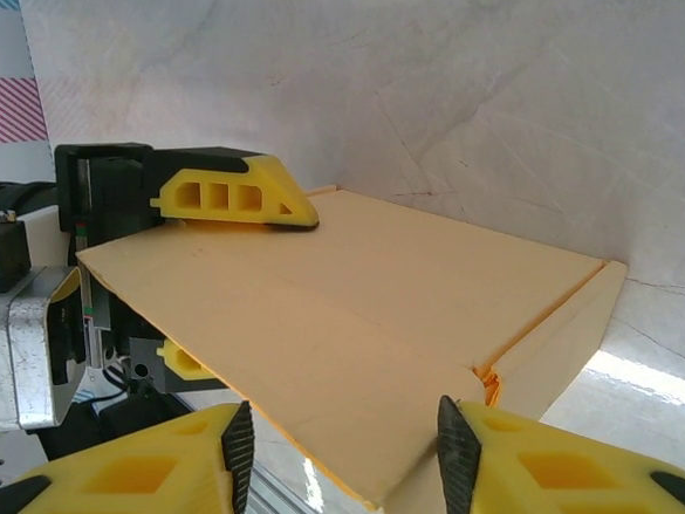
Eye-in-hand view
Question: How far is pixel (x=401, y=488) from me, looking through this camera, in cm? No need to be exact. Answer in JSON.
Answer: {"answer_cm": 9}

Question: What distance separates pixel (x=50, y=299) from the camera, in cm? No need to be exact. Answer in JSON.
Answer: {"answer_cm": 13}

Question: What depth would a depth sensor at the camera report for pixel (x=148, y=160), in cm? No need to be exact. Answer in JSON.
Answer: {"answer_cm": 18}

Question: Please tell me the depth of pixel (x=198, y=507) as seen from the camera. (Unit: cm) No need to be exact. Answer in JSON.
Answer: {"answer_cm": 6}

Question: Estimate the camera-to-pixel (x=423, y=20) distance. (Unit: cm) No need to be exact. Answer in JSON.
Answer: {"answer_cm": 20}

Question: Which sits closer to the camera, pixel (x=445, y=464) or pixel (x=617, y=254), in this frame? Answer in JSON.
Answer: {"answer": "pixel (x=445, y=464)"}

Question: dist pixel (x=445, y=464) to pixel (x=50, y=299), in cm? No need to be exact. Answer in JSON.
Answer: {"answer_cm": 12}

